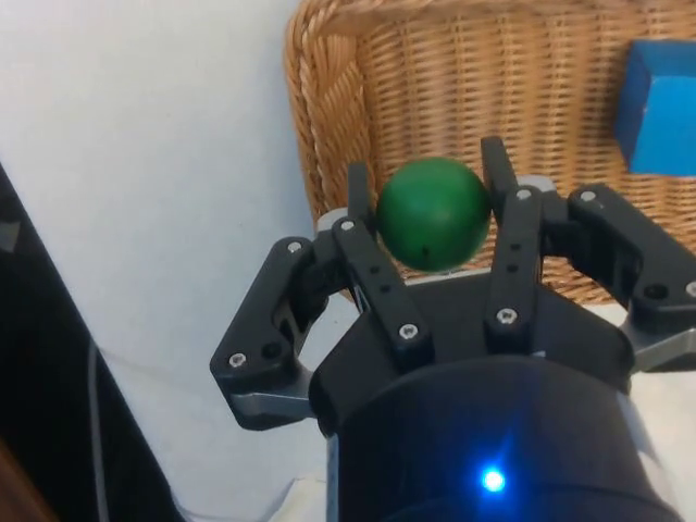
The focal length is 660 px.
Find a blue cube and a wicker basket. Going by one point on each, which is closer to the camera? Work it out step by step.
Blue cube: pixel (659, 108), depth ~ 30.5 cm
Wicker basket: pixel (325, 132), depth ~ 33.9 cm
Depths: 30.5 < 33.9
Closer to the camera: blue cube
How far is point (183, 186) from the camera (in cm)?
44.3
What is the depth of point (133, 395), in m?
0.595
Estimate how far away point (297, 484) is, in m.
0.647
